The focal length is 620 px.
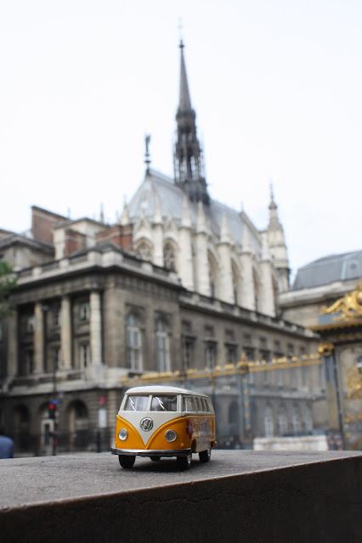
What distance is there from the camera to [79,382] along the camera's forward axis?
3194 cm

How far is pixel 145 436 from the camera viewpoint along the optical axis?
516 cm

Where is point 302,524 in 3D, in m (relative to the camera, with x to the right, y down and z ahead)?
(0.75, 1.57, 3.80)

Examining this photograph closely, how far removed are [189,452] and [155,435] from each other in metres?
0.32

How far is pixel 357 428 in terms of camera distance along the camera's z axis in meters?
16.0

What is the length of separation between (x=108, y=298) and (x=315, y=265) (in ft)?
122

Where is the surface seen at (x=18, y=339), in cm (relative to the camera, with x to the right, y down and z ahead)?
(-987, 415, 3734)

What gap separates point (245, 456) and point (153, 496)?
372cm

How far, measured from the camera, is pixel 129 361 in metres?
33.7

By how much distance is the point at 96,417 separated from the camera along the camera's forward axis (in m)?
30.8

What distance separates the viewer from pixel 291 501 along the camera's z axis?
373 cm

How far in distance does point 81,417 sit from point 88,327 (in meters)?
4.90

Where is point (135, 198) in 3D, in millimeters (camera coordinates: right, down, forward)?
(-4900, -7831, 66375)

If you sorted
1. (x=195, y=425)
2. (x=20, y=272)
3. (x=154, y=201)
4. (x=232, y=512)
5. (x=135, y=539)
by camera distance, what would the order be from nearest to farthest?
(x=135, y=539), (x=232, y=512), (x=195, y=425), (x=20, y=272), (x=154, y=201)

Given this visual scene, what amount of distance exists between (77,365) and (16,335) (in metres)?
5.45

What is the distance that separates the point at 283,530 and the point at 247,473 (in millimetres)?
494

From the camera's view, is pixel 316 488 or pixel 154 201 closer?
pixel 316 488

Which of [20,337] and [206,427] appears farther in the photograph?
[20,337]

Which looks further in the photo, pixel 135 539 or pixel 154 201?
pixel 154 201

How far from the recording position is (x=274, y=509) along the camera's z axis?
139 inches

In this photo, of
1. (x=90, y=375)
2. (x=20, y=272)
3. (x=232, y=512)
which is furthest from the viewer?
(x=20, y=272)

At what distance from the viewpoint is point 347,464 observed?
4641mm

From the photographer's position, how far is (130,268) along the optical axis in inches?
1357
